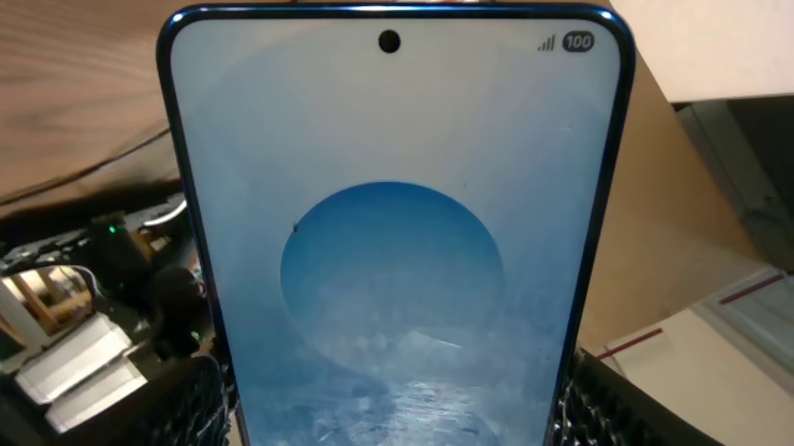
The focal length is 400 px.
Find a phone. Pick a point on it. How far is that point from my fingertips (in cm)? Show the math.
Where the fingertips would meet: at (396, 365), depth ≈ 9.5 cm
Phone: at (395, 130), depth ≈ 7.2 cm
Ahead = object depth - fingertip depth = 7.2 - 9.5 = -2.3 cm
Right of the fingertips ≈ 0.0 cm
Down from the fingertips ≈ -5.0 cm
Distance = √(ahead² + right² + down²) = √((-2.3)² + 0.0² + (-5.0)²) = 5.5 cm
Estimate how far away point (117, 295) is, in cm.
42.4
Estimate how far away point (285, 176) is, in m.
0.075
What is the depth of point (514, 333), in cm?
8.7
